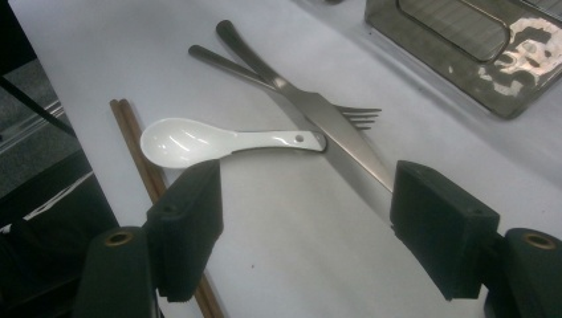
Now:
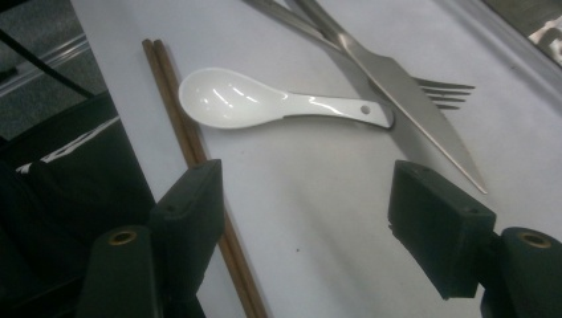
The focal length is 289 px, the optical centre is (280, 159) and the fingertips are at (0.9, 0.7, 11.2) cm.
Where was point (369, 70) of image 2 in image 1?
[300, 105]
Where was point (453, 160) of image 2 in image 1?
[370, 172]
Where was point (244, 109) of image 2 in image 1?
[198, 150]
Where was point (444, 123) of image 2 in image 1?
[361, 142]
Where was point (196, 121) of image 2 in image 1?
[158, 165]
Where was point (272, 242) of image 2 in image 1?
[230, 263]
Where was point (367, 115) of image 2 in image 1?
[302, 143]
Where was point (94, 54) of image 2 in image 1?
[68, 117]
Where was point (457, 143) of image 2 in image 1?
[373, 157]
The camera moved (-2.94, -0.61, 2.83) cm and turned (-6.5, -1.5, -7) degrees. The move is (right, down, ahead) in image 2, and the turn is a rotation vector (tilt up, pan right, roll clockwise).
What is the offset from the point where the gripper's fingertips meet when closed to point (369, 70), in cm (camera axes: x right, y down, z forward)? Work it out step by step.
Same point in image 1: (300, 105)
Lens distortion: small
Without the rotation = (300, 105) rotated by (6.5, 1.5, 7) degrees = (317, 74)
Disparity in x = 317 - 369 = -52 px
Pixels from centre = 317 - 280 = 37 px
Depth = (focal length * move right - pixels from centre * move ahead) / disparity = (289 * (-2.94) - 37 * 2.83) / (-52) = (-849.66 - 104.71) / (-52) = -954.37 / (-52) = 18.4 cm
Right of the camera = (x - centre x) * depth / focal length = (369 - 280) * 18.4 / 289 = 5.7 cm
Down from the camera = (y - centre y) * depth / focal length = (70 - 159) * 18.4 / 289 = -5.7 cm
From the fingertips = (right, down, depth) - fingertips = (5.7, -5.7, 18.4) - (0.9, 0.7, 11.2) = (4.8, -6.4, 7.2) cm
Would the fingertips close on that exact spot? no
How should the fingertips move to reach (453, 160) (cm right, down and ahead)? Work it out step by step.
Same point in image 1: (370, 172)
Lens distortion: small
Without the rotation = (370, 172) rotated by (6.5, 1.5, 7) degrees = (378, 151)
Disparity in x = 378 - 453 = -75 px
Pixels from centre = 378 - 280 = 98 px
Depth = (focal length * move right - pixels from centre * move ahead) / disparity = (289 * (-2.94) - 98 * 2.83) / (-75) = (-849.66 - 277.34) / (-75) = -1127 / (-75) = 15.0 cm
Right of the camera = (x - centre x) * depth / focal length = (453 - 280) * 15.0 / 289 = 9.0 cm
Down from the camera = (y - centre y) * depth / focal length = (160 - 159) * 15.0 / 289 = 0.1 cm
From the fingertips = (right, down, depth) - fingertips = (9.0, 0.1, 15.0) - (0.9, 0.7, 11.2) = (8.1, -0.6, 3.8) cm
Would the fingertips close on that exact spot? no
